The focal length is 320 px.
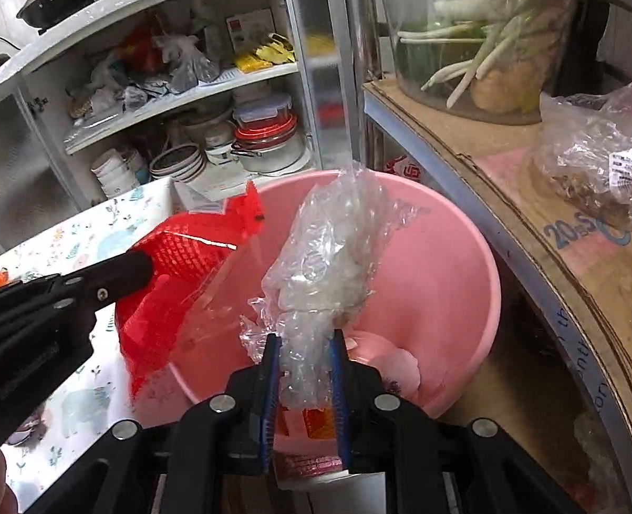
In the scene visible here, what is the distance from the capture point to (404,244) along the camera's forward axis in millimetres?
280

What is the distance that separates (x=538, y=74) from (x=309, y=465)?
1.573ft

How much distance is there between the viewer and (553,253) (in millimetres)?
156

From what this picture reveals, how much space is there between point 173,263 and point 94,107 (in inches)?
39.35

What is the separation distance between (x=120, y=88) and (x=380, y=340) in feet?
3.36

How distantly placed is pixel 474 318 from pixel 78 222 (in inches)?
15.93

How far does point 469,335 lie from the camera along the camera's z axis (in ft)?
0.59

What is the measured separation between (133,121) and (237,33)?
527 mm

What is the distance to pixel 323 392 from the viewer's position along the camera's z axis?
0.378 ft

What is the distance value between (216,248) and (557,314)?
20.4 cm

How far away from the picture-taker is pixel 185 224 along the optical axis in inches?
5.72

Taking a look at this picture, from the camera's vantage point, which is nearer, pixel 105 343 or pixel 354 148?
pixel 105 343

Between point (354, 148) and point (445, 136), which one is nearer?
point (445, 136)

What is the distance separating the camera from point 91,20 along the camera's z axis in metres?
0.48

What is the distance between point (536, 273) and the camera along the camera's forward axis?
0.17 meters

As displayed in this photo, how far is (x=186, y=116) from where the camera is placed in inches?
45.74

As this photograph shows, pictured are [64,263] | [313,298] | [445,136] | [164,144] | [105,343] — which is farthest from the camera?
[164,144]

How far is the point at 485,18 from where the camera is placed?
190 mm

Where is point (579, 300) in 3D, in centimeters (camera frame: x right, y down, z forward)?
(15.0, 2.4, 13.8)

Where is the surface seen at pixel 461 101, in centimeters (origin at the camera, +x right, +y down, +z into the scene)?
(13.9, -14.7, 26.0)

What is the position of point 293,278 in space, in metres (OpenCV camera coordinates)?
(-0.009, 0.008, 0.124)

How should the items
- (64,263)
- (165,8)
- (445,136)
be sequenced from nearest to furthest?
(445,136), (64,263), (165,8)

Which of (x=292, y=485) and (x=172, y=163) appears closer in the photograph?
(x=292, y=485)
